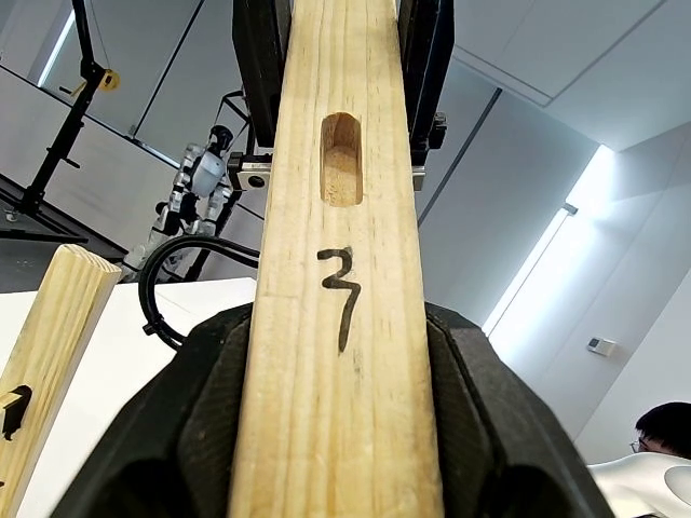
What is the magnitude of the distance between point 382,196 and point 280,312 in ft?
0.13

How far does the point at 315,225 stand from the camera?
82 mm

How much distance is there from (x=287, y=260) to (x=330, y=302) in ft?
0.05

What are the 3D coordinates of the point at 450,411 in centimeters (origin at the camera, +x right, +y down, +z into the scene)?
(2.0, 2.5, 6.3)

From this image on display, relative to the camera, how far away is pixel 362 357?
70 mm

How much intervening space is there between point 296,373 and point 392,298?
0.03 meters

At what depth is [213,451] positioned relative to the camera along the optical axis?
0.06 meters

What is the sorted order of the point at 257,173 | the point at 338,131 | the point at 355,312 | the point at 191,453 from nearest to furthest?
the point at 191,453, the point at 355,312, the point at 338,131, the point at 257,173

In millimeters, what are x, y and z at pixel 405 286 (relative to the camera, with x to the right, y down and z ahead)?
(14, 1, 78)

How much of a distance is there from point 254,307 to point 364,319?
2.5 centimetres

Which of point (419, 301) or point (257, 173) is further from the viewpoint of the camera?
point (257, 173)

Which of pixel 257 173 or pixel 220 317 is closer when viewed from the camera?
pixel 220 317

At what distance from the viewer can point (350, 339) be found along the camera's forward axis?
0.235 ft

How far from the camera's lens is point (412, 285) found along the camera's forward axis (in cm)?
7.8

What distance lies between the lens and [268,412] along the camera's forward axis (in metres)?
0.07

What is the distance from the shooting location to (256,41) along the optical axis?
0.11 meters

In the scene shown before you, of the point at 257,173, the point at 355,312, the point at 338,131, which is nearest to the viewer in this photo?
the point at 355,312

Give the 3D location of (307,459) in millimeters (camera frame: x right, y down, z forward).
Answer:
(-7, 33, 62)

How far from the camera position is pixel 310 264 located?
7.7 cm

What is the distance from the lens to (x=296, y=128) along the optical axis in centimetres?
9.4

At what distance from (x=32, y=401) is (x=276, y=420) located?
0.25 m
